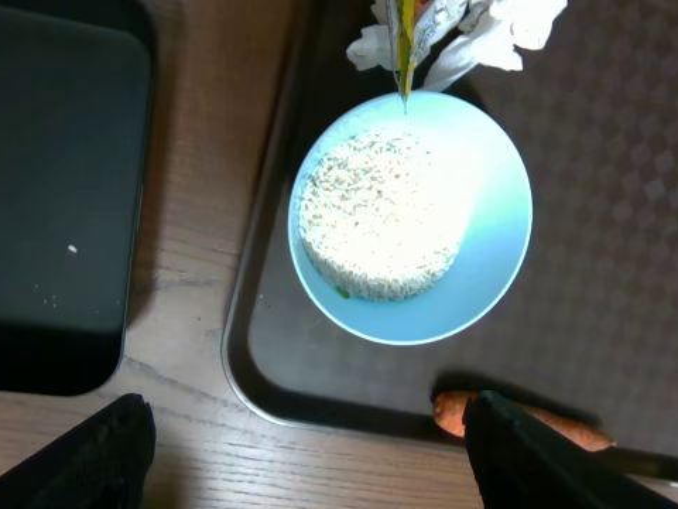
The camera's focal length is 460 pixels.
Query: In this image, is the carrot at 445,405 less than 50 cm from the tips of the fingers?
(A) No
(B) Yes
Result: (B) Yes
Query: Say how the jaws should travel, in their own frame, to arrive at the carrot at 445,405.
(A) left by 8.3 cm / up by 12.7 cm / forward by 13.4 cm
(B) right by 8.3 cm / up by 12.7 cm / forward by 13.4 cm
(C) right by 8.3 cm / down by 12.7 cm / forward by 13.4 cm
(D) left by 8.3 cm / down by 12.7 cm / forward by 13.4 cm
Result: (C) right by 8.3 cm / down by 12.7 cm / forward by 13.4 cm
